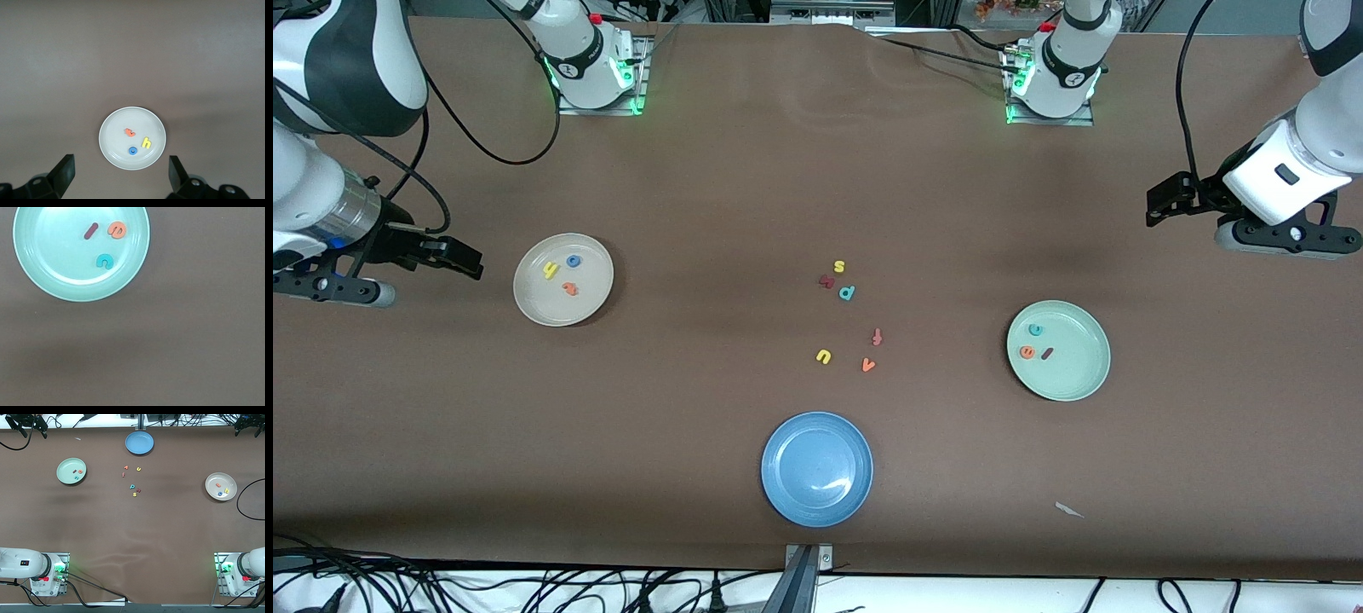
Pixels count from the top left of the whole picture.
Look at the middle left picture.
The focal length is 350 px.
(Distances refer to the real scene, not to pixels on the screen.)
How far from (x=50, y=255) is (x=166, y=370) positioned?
0.266 metres

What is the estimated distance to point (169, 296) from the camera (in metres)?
0.565

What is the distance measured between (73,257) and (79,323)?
0.345 feet

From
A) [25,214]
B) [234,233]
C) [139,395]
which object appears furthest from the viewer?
[139,395]

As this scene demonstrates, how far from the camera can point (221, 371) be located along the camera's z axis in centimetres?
60.8

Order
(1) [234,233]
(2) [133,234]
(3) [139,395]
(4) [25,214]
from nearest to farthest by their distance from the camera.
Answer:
(4) [25,214] < (2) [133,234] < (1) [234,233] < (3) [139,395]

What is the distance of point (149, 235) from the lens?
1.688 feet

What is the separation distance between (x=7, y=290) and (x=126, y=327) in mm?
196

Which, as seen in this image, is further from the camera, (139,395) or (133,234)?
(139,395)

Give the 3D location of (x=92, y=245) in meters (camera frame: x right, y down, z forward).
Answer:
(-0.061, -0.093, 0.522)

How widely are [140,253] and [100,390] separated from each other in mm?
234

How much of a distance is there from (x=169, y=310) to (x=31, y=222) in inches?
10.01

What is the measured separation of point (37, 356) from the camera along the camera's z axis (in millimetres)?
552

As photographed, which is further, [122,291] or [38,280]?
[122,291]

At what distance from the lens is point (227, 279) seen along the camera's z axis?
22.60 inches

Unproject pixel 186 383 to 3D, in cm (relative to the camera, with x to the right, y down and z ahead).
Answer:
(8.6, 12.8, 60.3)

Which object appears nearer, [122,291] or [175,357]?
[122,291]

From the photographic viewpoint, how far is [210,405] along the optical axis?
0.620 meters

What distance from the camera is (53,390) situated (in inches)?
22.40

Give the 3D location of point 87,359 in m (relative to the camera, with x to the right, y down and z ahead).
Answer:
(-0.073, 0.086, 0.566)

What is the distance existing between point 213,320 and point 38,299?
0.282 metres

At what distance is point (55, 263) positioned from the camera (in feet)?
1.699

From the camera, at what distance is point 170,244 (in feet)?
1.792
